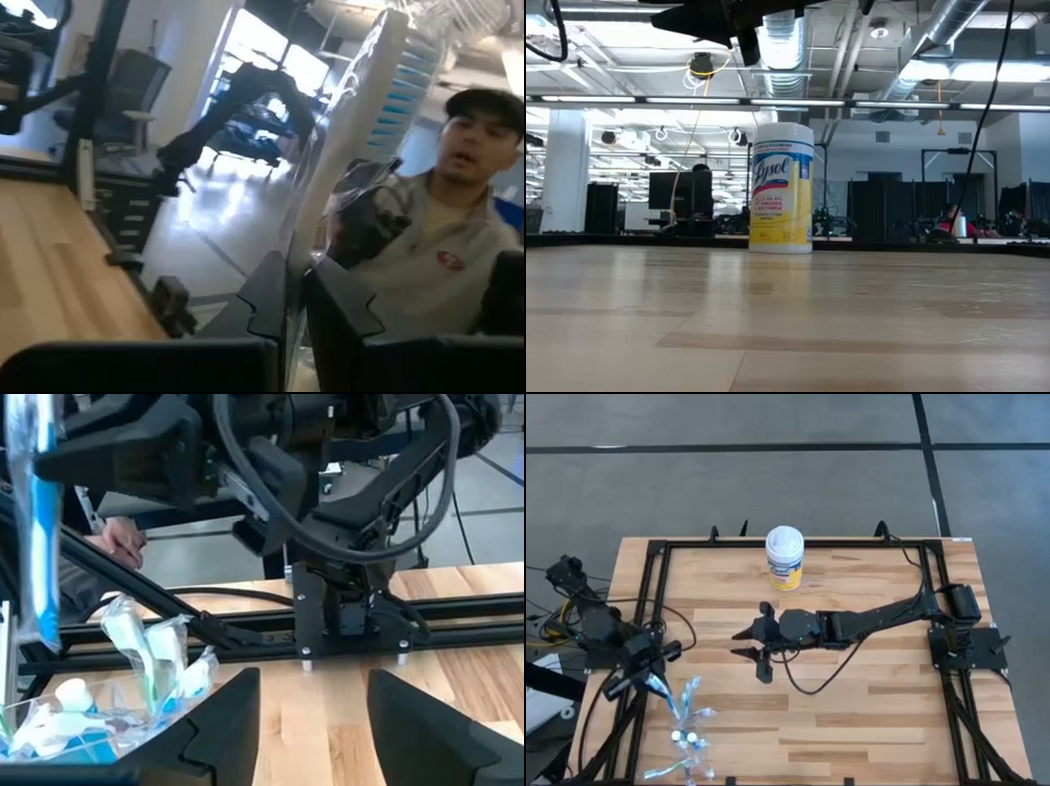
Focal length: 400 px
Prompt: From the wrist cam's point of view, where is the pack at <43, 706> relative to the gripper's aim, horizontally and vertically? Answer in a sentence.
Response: In the wrist camera view, aligning the jaws with the pack at <43, 706> takes a move of 7.5 in to the left and 4.7 in down.

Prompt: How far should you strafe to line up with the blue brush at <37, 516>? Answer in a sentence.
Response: The left-right offset of the blue brush at <37, 516> with respect to the end effector is 5.1 in to the left.

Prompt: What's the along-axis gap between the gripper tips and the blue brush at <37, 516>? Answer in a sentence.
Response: For the fingertips to be even with the blue brush at <37, 516>, the arm must advance 4.2 in.

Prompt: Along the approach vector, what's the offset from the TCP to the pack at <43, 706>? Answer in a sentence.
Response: The fingertips would come level with the pack at <43, 706> after a forward move of 6.7 in.

